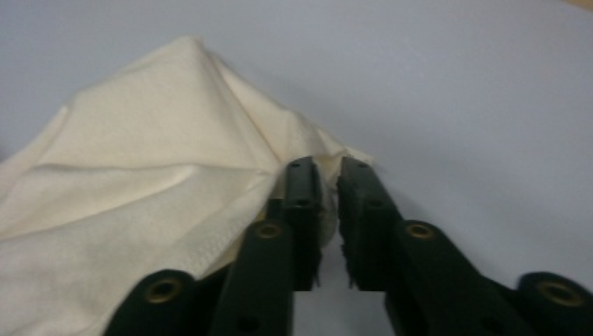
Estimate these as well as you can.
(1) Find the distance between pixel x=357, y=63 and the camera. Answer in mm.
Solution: Close to 166 millimetres.
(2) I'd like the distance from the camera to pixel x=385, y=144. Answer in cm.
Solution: Somewhere near 14.6 centimetres.
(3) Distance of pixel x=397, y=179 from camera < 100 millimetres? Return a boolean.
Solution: False
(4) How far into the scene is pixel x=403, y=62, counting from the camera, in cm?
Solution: Looks like 16.6 centimetres.
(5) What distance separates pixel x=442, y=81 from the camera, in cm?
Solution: I'd estimate 16.0 centimetres.
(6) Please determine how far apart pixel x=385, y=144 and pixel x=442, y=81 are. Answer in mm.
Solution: It comes to 51 millimetres.
